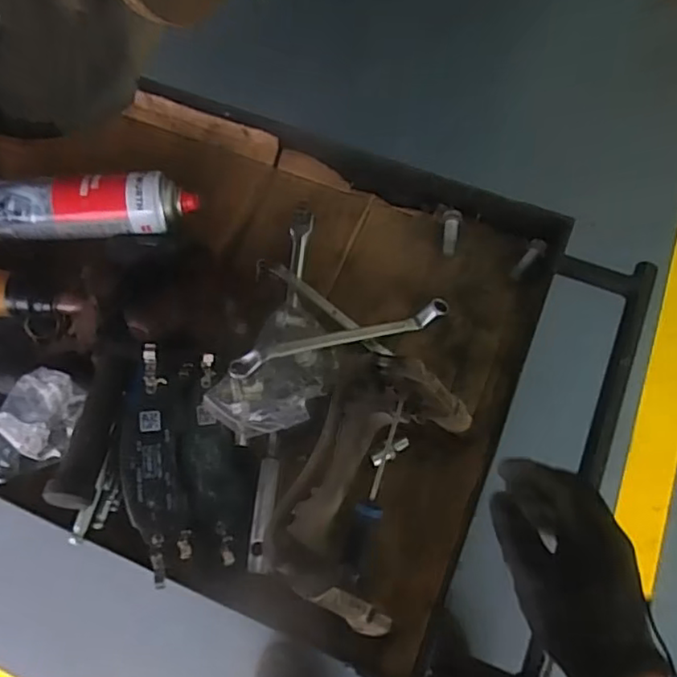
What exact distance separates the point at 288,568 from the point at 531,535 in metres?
0.166

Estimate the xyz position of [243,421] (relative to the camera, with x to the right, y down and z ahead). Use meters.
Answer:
(-0.083, 0.073, 0.541)

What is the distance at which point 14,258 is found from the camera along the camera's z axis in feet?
2.132

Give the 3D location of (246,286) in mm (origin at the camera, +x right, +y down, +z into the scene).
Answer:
(-92, -52, 616)

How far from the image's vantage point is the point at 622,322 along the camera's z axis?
0.611 m

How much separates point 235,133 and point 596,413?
483mm

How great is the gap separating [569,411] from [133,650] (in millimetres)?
1145

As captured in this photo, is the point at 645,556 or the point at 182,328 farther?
the point at 645,556

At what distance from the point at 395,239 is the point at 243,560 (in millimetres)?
349

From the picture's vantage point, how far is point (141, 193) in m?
0.611

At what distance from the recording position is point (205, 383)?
53.4cm

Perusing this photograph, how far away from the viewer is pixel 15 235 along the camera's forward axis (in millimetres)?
630

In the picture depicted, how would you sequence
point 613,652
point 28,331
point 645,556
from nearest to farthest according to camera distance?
point 613,652
point 28,331
point 645,556

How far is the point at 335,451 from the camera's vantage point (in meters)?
0.541

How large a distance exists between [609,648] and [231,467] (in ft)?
1.046

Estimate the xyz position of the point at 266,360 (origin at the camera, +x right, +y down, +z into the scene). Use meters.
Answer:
(-0.063, 0.019, 0.539)

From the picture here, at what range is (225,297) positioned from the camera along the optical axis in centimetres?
59.6

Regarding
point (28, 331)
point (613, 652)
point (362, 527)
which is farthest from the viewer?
point (28, 331)

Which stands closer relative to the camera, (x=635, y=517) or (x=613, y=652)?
(x=613, y=652)

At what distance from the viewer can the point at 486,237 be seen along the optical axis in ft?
2.149

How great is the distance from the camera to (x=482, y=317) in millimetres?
617

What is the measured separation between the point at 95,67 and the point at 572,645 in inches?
18.30

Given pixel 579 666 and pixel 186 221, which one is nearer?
pixel 579 666
